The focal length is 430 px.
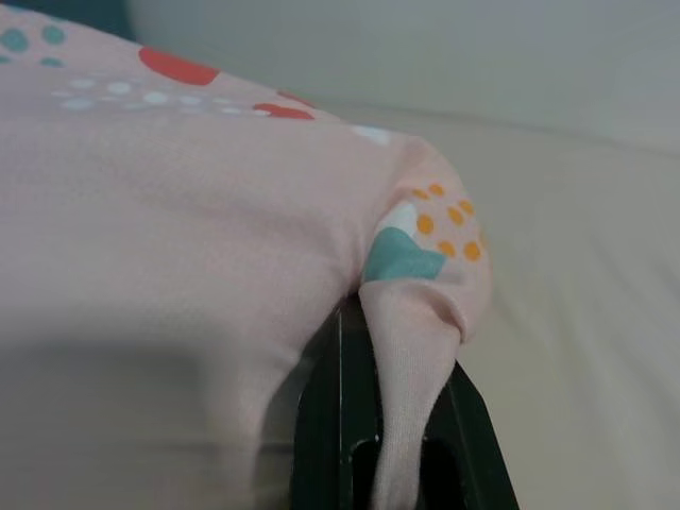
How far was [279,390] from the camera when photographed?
0.271 ft

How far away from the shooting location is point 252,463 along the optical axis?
7.8 cm

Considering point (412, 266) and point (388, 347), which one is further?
point (412, 266)

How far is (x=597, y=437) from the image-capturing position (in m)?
0.381

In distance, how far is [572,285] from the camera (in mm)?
512

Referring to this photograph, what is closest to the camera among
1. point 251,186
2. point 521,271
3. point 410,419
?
point 410,419

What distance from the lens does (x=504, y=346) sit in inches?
17.20

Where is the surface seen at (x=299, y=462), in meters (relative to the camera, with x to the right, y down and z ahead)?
(-0.006, 0.030, 0.062)

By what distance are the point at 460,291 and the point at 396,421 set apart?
0.129 feet

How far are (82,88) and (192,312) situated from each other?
2.80 inches

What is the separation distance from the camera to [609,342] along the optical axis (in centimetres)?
45.7

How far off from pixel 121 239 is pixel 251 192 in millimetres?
27

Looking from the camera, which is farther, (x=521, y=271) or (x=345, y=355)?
(x=521, y=271)

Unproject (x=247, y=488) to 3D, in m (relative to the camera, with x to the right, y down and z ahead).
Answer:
(-0.017, 0.043, 0.078)

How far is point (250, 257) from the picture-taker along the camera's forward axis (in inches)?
3.49

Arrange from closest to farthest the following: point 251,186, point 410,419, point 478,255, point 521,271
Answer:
point 410,419 < point 251,186 < point 478,255 < point 521,271

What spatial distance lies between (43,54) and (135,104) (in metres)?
0.038

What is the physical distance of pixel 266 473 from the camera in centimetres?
7.8

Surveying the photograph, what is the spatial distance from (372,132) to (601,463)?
0.383 meters

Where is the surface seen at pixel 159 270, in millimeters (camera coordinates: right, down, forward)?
(-33, 3, 80)

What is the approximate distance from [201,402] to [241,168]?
48mm

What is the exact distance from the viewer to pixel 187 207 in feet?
0.285

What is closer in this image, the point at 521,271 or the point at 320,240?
the point at 320,240
